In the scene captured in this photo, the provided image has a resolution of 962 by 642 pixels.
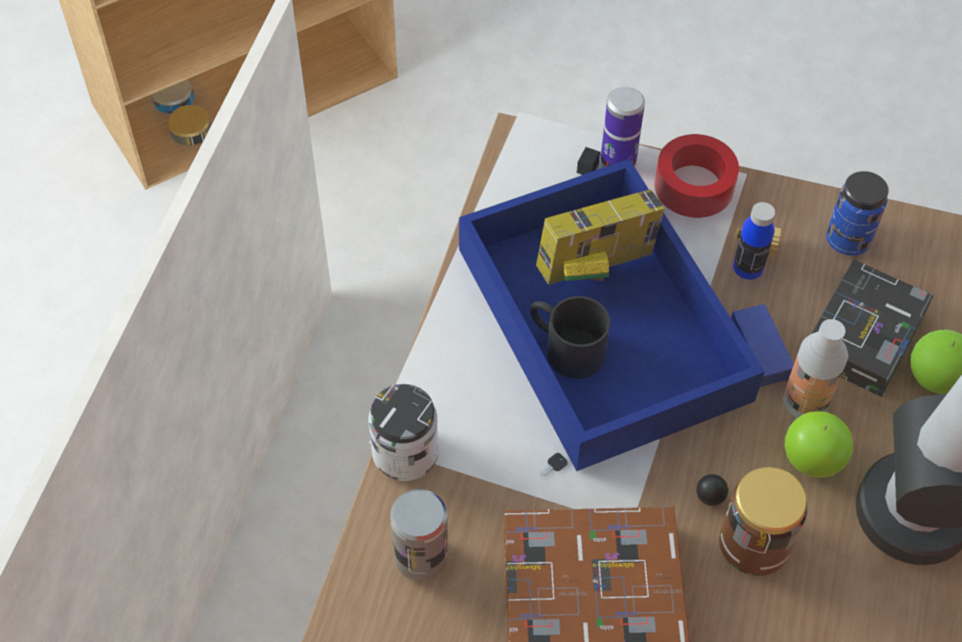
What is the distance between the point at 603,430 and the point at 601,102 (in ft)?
4.499

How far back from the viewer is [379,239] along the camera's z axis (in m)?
2.850

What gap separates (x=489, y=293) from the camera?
6.486 feet

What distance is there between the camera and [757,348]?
193.8 cm

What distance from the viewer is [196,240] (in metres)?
1.993

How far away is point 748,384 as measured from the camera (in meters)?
1.874

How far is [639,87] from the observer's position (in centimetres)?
307.3

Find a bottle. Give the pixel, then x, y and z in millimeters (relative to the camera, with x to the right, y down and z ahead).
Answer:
(754, 242), at (366, -105, 1963)

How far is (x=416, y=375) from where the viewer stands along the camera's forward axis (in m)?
1.944

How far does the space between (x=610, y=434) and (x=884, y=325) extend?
41.4cm

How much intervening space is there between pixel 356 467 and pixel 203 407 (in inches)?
17.77

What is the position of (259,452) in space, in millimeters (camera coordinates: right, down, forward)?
(-384, 227, 2546)

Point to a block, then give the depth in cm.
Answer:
(588, 161), 211.1 cm

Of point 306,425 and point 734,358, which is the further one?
point 306,425

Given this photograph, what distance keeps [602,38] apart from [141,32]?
0.973 metres

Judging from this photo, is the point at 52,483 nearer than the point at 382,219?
Yes

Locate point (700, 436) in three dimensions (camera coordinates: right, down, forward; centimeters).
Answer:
(28.3, 14.9, 189.6)

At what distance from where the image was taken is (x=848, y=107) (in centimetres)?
304.6

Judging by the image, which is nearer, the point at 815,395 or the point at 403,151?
the point at 815,395
